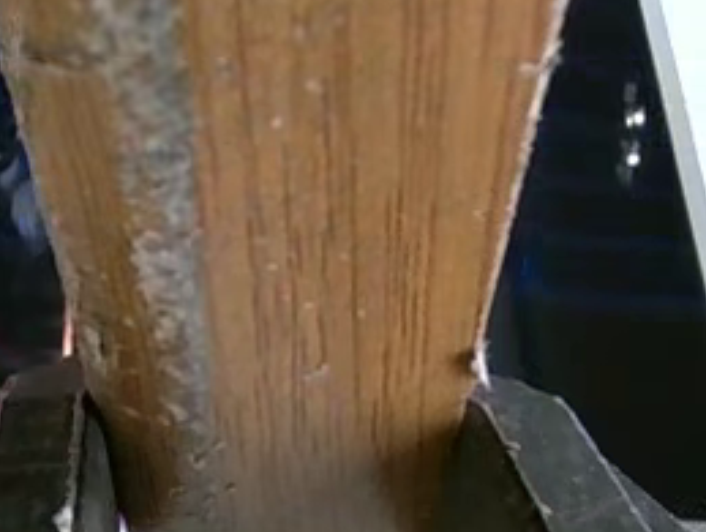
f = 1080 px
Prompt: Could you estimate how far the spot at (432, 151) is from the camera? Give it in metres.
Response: Maybe 0.069 m.

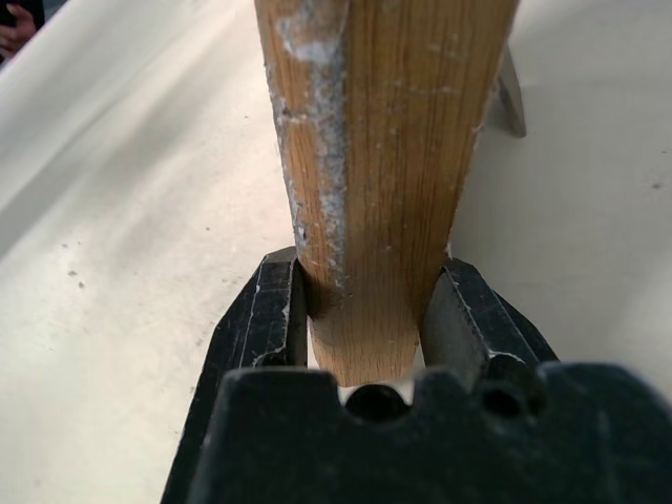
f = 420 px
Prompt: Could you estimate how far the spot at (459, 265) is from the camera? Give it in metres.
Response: Maybe 0.091 m.

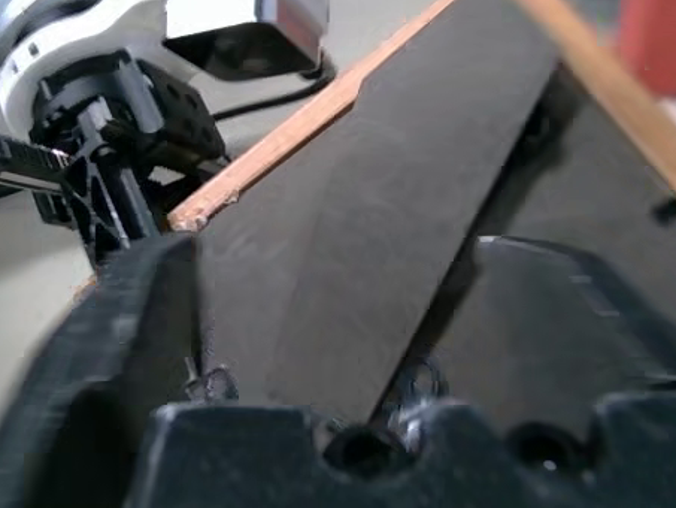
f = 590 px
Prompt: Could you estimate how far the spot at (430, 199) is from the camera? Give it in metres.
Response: Maybe 0.137 m.

